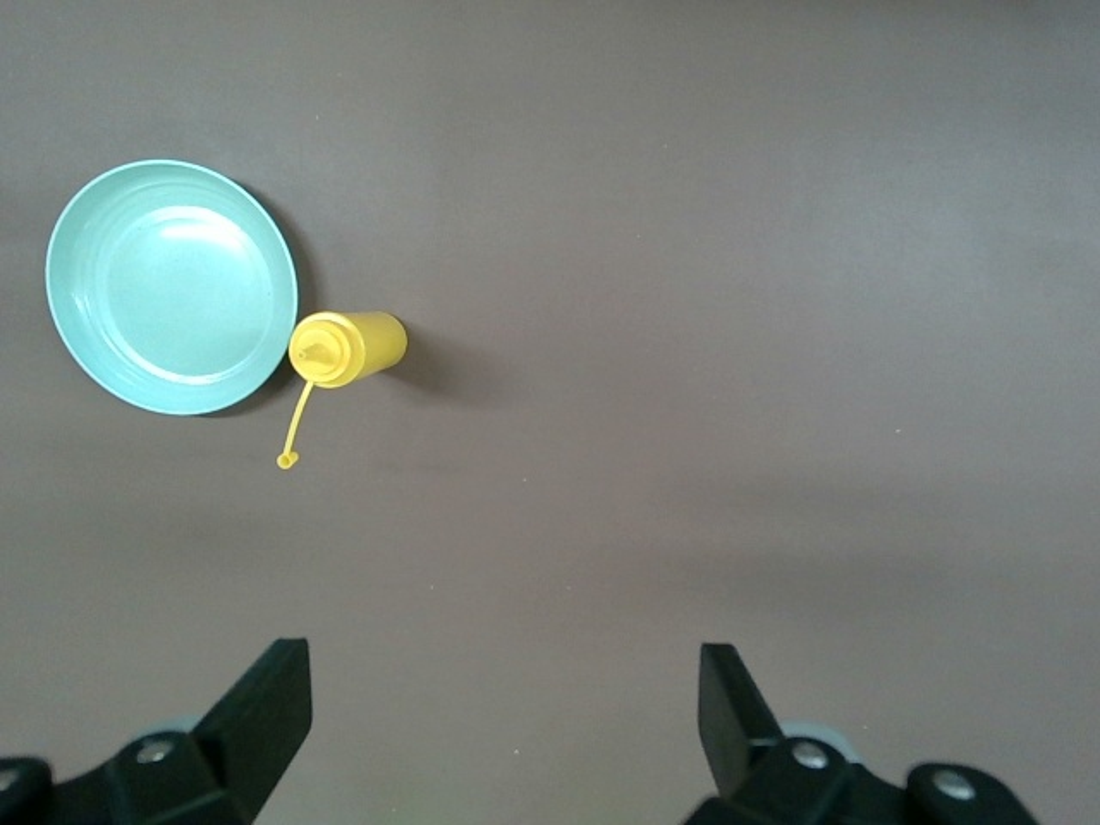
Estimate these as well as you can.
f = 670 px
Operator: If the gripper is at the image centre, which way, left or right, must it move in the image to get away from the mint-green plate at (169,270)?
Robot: right
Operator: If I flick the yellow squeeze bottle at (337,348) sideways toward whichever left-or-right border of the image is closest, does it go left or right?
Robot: left
